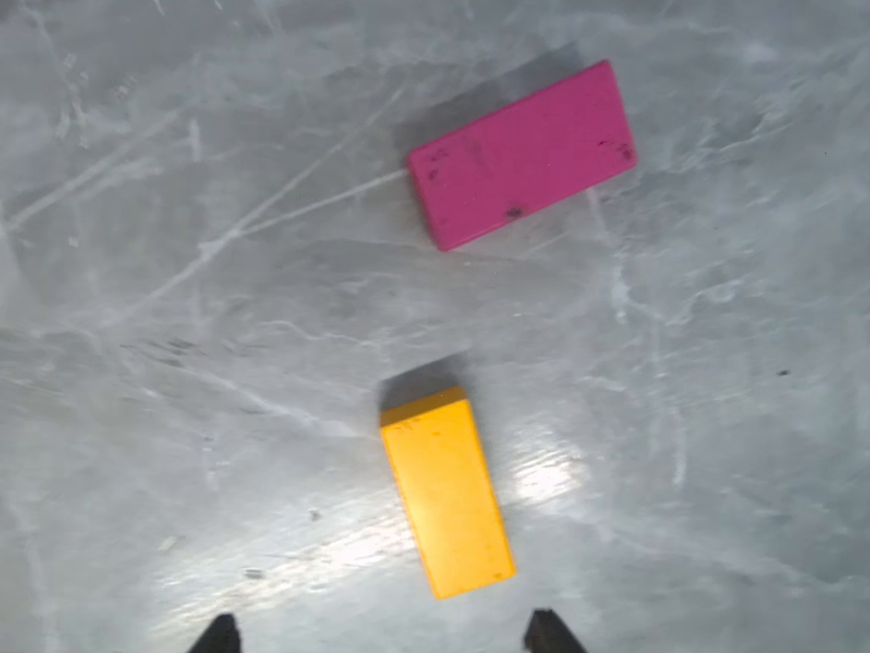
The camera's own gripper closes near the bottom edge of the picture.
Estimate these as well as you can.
Is the loose amber block at x=446, y=496 left or right of the robot hand? Reply in plain English. In this image, the loose amber block at x=446, y=496 sits on the gripper's right.
I want to know the distance between the gripper fingertips and the loose pink block at x=524, y=154. Reply in plain English. Distance from the claw tips to the loose pink block at x=524, y=154 is estimated at 0.120m.
How much further along its pointing direction must the tool tip go to reach the level of the loose amber block at x=446, y=496? Reply in plain English. Along the tool axis, the loose amber block at x=446, y=496 sits beyond the tool tip by 0.065m.
